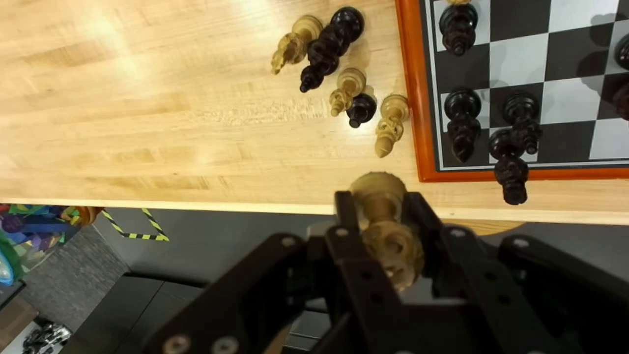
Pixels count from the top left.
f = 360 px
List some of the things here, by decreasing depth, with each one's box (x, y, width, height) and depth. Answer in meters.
1. black chess piece: [347, 93, 30, 35]; 0.361 m
2. black chess piece: [300, 7, 64, 85]; 0.313 m
3. black chess piece: [444, 88, 38, 75]; 0.312 m
4. black chess piece: [502, 92, 41, 62]; 0.299 m
5. black chess piece: [489, 128, 40, 77]; 0.289 m
6. chess board: [397, 0, 232, 181]; 0.277 m
7. black chess piece: [439, 4, 39, 53]; 0.253 m

